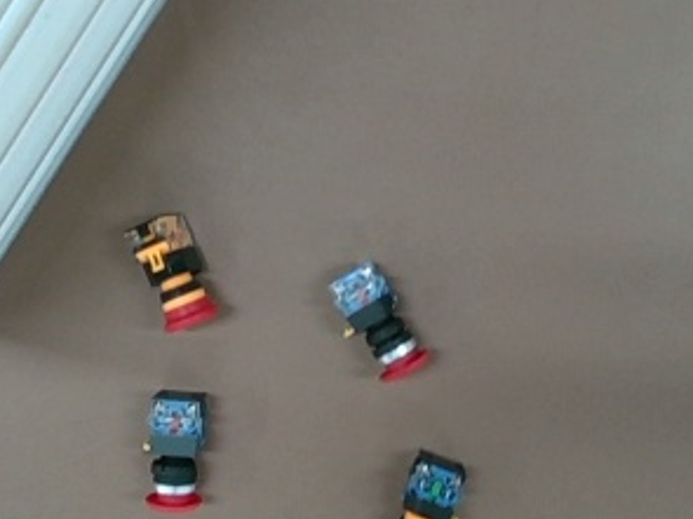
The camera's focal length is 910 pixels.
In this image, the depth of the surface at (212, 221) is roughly 629 millimetres.
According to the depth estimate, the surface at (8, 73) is 476 millimetres from the camera.
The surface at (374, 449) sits 641 millimetres from the camera.
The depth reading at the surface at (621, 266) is 623 millimetres.
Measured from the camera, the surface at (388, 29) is 612 millimetres away.
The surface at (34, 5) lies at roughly 458 millimetres from the camera.
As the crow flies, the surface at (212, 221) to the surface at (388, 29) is 178 millimetres.
